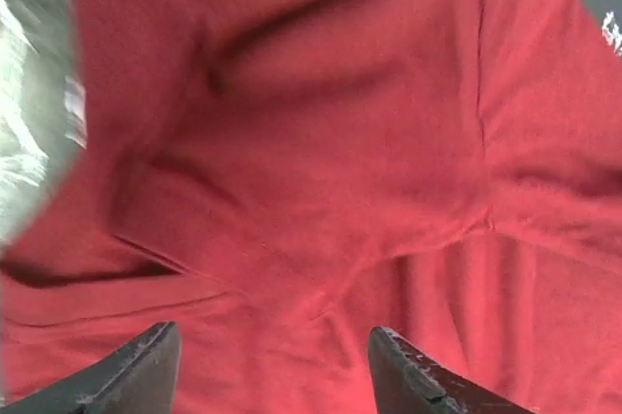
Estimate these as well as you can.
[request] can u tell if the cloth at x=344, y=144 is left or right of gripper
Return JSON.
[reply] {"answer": "right"}
